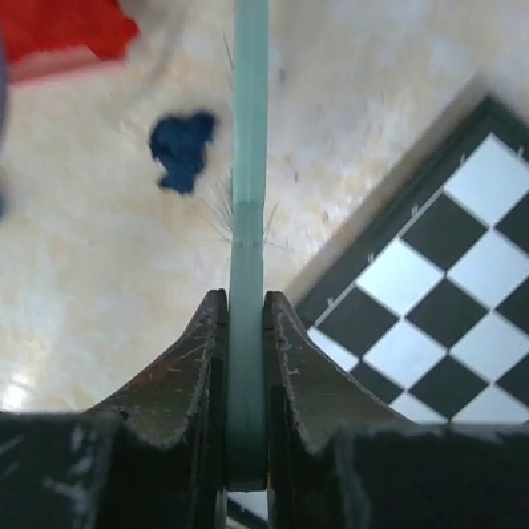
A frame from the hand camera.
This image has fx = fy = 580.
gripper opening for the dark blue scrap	3.1 centimetres
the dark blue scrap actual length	4.6 centimetres
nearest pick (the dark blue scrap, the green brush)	the green brush
